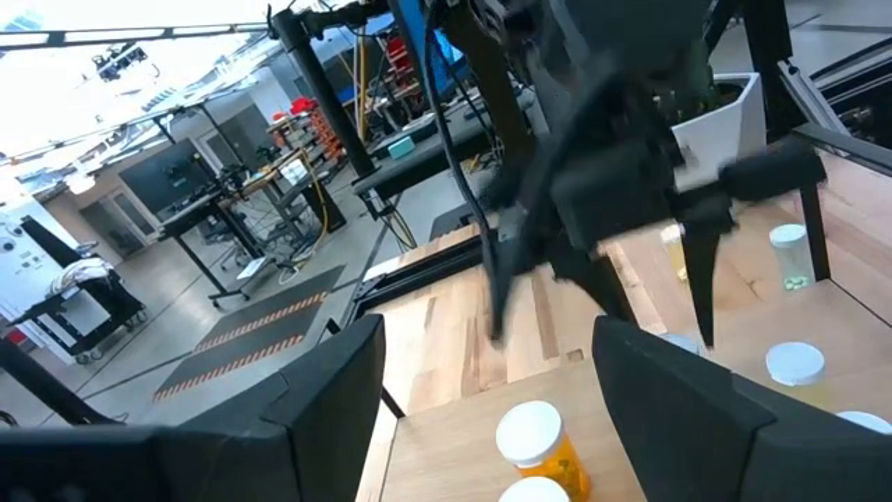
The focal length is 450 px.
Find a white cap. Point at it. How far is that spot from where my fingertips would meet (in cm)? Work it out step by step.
Where the fingertips would meet: at (491, 334), depth ≈ 11.0 cm
White cap: at (531, 426), depth ≈ 29.3 cm
Forward = object depth − fingertip depth = 29.3 − 11.0 = 18.3 cm
Right of the fingertips ≈ 4.3 cm
Down from the fingertips ≈ 9.2 cm
Straight-line distance = √(forward² + right² + down²) = √(18.3² + 4.3² + 9.2²) = 20.9 cm
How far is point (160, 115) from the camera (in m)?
4.420
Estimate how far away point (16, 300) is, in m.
4.070
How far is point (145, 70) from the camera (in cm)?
427.6
